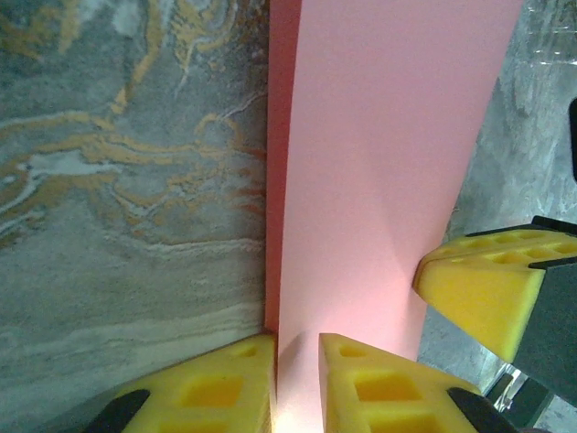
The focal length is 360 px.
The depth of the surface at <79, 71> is 1.9 inches.
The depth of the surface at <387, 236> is 4.6 inches.
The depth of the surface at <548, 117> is 8.2 inches.
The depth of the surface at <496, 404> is 16.7 inches.
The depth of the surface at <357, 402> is 2.3 inches.
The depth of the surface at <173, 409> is 2.3 inches.
